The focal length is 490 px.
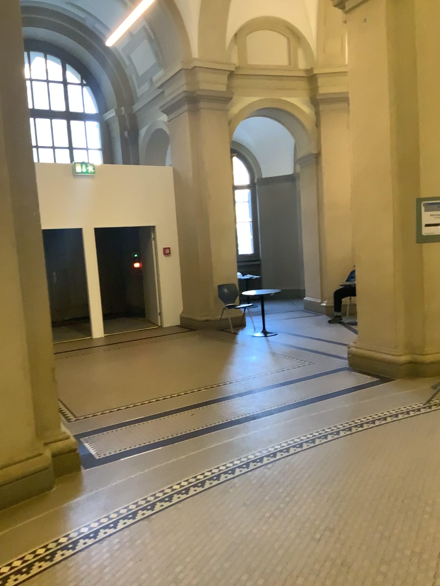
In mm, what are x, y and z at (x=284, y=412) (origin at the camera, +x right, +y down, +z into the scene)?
(581, 1121, 4344)

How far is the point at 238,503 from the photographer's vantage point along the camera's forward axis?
286 centimetres

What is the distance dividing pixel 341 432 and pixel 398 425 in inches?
18.8

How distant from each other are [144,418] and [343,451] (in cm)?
179

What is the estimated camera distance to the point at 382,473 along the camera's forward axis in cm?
311

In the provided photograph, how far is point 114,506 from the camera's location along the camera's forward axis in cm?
293

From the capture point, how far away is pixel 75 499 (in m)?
3.04

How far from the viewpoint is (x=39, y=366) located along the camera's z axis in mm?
3312

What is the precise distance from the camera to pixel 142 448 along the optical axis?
3.70m

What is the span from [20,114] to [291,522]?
3080 mm

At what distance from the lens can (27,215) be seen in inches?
130

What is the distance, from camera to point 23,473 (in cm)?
310

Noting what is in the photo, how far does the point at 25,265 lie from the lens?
10.5 ft

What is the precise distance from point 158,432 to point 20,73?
2896 mm

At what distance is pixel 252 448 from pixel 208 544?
3.84ft

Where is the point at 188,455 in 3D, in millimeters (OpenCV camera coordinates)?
(-228, 1242, 3574)

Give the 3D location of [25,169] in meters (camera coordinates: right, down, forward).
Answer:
(-1.31, -0.80, 3.30)
